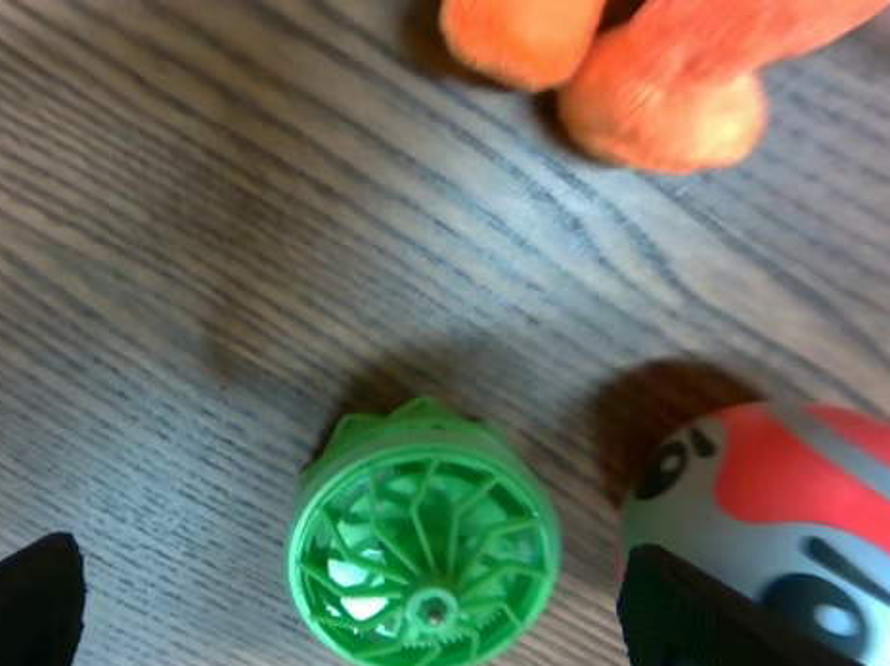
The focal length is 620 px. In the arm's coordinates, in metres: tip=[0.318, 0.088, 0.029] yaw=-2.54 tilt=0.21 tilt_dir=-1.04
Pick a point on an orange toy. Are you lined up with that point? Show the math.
Orange toy: pixel (663, 104)
Going straight down, the gripper lands at: (350, 513)
Error right in the picture ≈ 0.046 m
Error up in the picture ≈ 0.068 m
Picture right, in the arm's axes = (cos(yaw), sin(yaw)) = (cos(-2.54), sin(-2.54)) = (-0.824, -0.566)
Picture up, in the arm's axes = (-sin(yaw), cos(yaw)) = (0.566, -0.824)
Move = error right × picture right + error up × picture up = 0.046 × (-0.824, -0.566) + 0.068 × (0.566, -0.824) = (0.001, -0.082) m
Goal = tip + move = (0.318, 0.088) + (0.001, -0.082) = (0.319, 0.006) m
Length of the move = √(0.001² + (-0.082)²) = 0.082 m
Lined up (within 0.02 m)? 0.082 ≥ 0.02, so no
